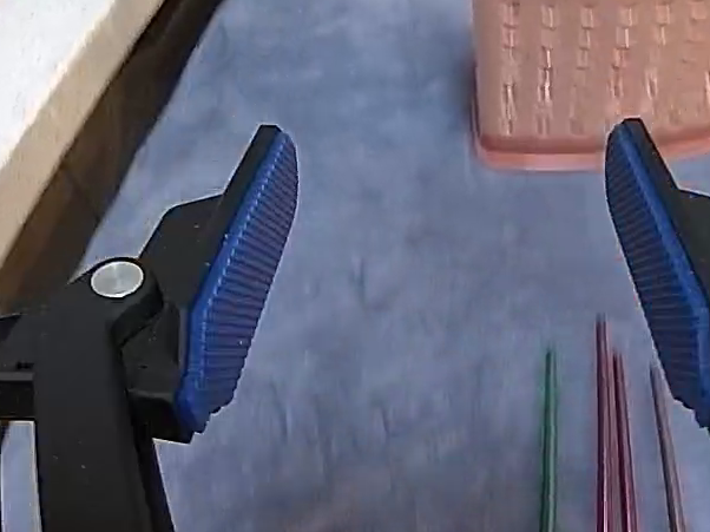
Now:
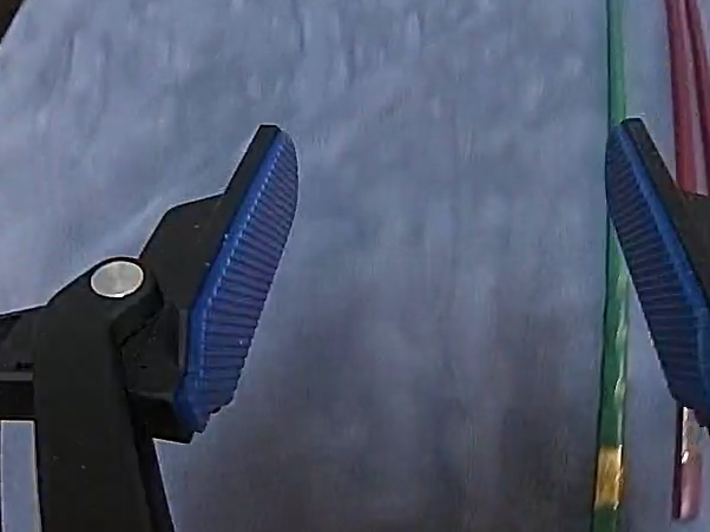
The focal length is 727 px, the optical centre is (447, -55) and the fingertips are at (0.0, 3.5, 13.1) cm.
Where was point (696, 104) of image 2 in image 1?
[617, 492]
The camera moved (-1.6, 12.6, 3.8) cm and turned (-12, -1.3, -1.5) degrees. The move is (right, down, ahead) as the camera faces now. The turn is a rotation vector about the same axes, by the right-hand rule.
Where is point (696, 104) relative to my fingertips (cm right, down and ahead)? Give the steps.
In image 1: (617, 492)
Lens distortion: too large to triangulate
Estimated depth ≈ 25.8 cm
Right of the camera ≈ 9.4 cm
Down from the camera ≈ 6.0 cm
From the fingertips = (right, down, depth) − fingertips = (9.4, 6.0, 25.8) − (0.0, 3.5, 13.1) = (9.4, 2.5, 12.7) cm
If I closed now, would that point be between the fingertips? no
